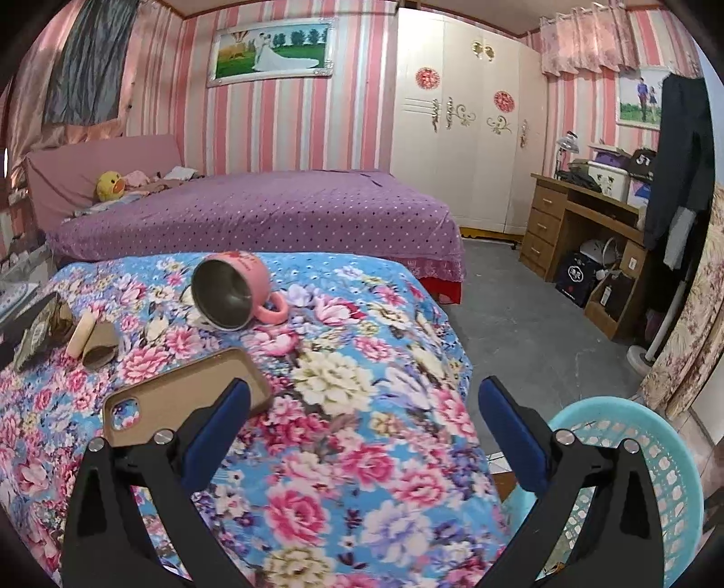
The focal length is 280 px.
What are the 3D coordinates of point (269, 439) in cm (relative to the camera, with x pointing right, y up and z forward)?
(-6.4, -9.7, 16.6)

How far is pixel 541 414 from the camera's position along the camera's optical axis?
0.736m

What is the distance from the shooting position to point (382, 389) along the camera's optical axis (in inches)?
8.07

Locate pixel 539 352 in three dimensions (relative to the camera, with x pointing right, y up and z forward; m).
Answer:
(0.773, -0.242, 1.026)

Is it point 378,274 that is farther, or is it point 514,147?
point 514,147

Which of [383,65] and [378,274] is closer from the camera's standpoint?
[378,274]

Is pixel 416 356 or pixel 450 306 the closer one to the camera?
pixel 416 356

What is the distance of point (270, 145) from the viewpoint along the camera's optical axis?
7.967 feet

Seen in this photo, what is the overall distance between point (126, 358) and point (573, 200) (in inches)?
85.54

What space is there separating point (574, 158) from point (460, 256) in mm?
1914

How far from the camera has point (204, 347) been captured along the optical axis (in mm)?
237

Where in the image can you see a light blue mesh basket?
[668, 461]

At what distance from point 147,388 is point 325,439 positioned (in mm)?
159

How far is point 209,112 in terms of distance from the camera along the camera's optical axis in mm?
2122

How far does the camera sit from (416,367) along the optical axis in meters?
0.232

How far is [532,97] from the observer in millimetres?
1799

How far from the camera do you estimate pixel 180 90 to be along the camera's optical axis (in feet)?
6.226

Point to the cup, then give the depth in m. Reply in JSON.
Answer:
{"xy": [231, 292], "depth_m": 0.295}

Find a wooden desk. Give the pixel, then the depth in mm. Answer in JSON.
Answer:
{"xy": [584, 226], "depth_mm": 1471}

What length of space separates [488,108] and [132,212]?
8.903ft
